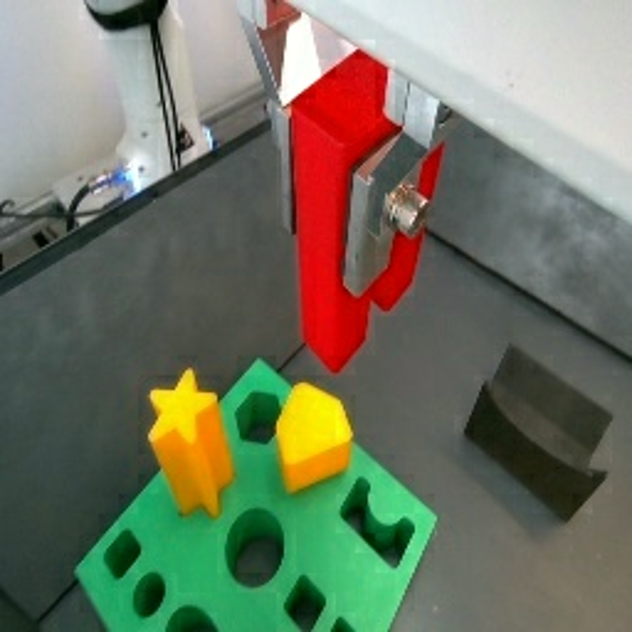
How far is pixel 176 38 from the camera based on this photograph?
1.720 feet

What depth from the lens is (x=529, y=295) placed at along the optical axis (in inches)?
22.64

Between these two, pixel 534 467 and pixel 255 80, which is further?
pixel 255 80

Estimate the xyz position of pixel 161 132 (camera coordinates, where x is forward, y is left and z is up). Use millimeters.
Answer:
(568, 217, 207)

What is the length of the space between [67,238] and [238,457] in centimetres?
25.3

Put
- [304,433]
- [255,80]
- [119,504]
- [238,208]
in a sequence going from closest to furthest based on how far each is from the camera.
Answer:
[304,433] < [119,504] < [238,208] < [255,80]

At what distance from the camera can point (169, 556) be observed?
33.8cm

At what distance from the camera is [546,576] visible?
37.4cm

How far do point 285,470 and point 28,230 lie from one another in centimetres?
63.2

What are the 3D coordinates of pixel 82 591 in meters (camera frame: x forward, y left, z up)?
(0.370, 0.219, -0.198)

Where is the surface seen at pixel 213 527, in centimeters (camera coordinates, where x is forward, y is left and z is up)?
(35.1, 8.7, -14.3)

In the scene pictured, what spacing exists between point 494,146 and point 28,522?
0.706 meters

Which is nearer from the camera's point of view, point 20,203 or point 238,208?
point 238,208

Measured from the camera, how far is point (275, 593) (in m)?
0.322

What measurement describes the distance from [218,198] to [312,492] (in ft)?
0.917

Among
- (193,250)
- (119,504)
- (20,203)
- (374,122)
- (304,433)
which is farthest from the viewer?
(20,203)

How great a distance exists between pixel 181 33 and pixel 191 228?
238mm

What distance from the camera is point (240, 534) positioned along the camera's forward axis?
0.373 m

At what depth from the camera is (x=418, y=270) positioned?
2.016 ft

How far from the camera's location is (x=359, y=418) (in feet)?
1.544

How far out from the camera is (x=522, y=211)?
586 millimetres

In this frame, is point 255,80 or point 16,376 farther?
point 255,80

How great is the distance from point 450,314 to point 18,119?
0.800m
